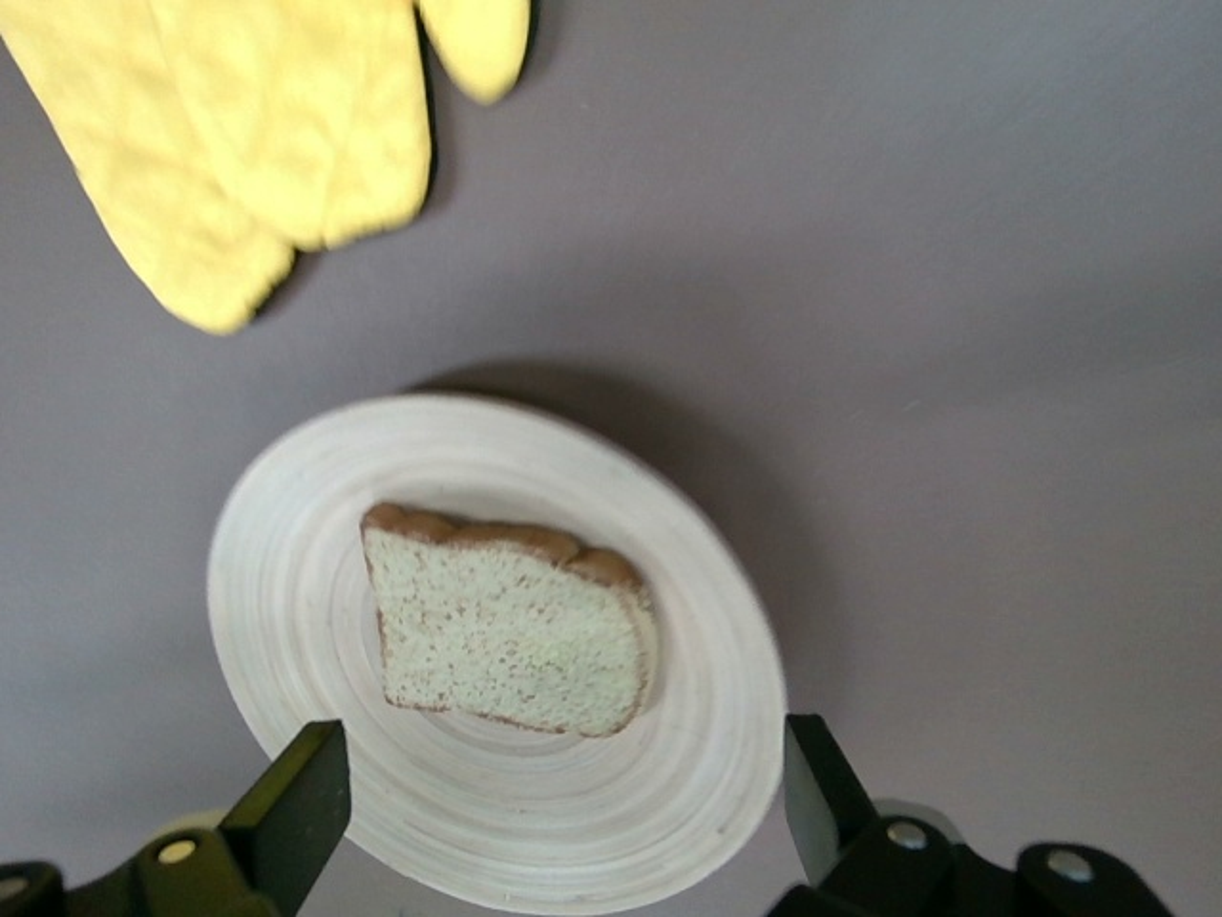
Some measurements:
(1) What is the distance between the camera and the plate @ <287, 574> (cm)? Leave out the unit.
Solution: 37.0
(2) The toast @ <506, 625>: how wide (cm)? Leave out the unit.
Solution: 13.6
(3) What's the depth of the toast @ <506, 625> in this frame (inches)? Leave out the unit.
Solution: 14.0
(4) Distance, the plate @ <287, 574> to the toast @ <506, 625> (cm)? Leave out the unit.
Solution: 11.6
